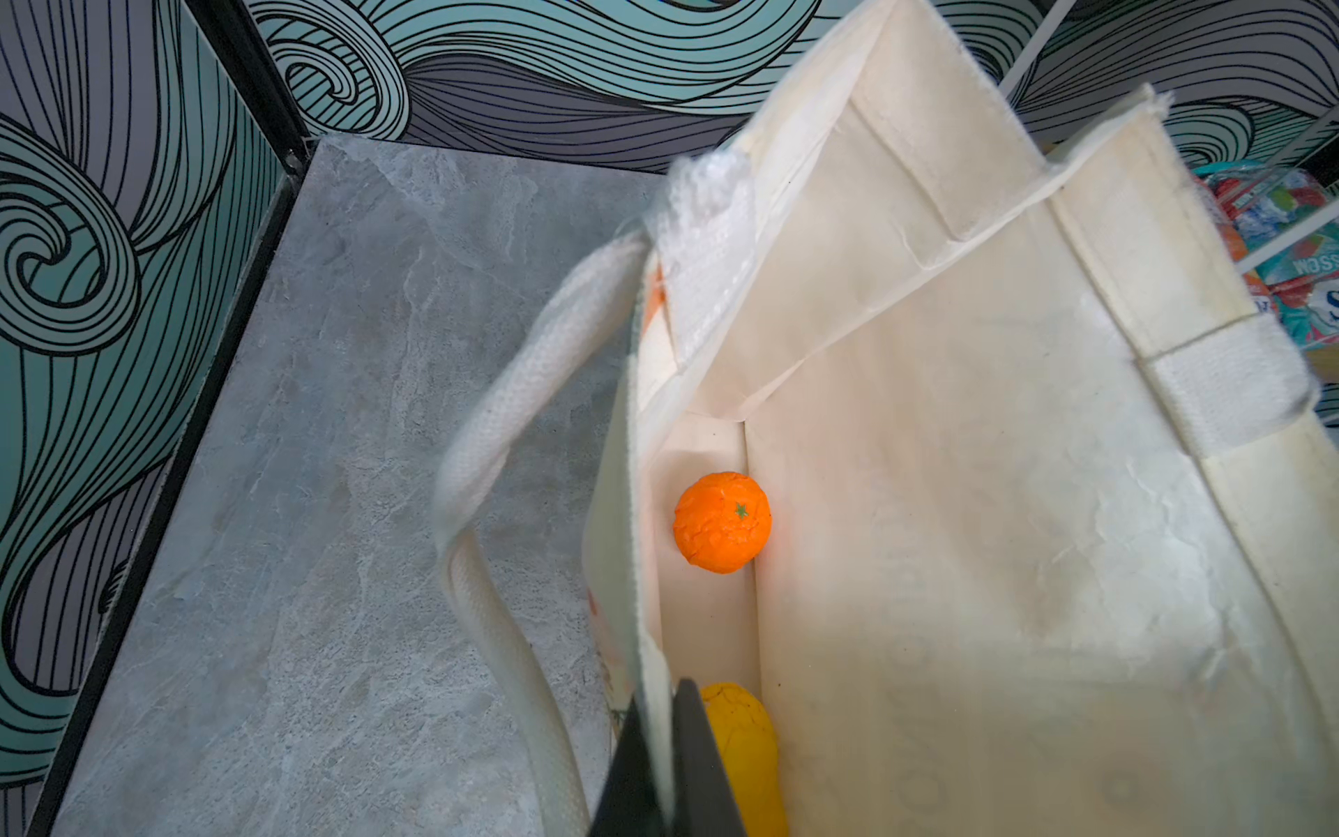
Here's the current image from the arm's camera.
If your eyes travel up the frame, which of the orange at (722, 513) or the yellow fruit at (736, 716) is the final one they meet?
the orange
In a coordinate system for this image where y increases upward, would the yellow fruit at (736, 716) get a higher y value than the orange at (722, 513)?
no
